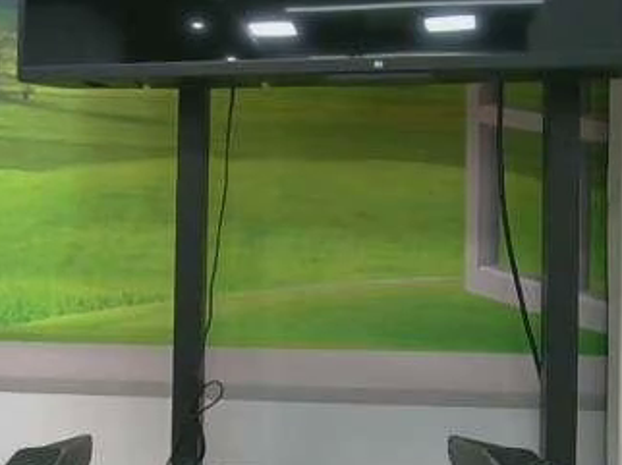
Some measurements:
How far does the surface at x=153, y=195 lie from the point of view of this shot?
=> 1.22 meters
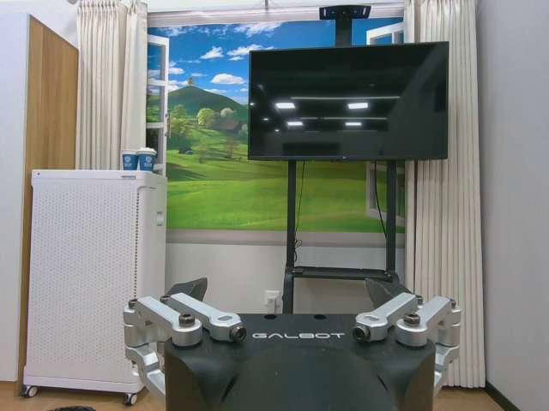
How far does the surface at x=295, y=174 lie from the point of view of this shot?
=> 1.79 meters
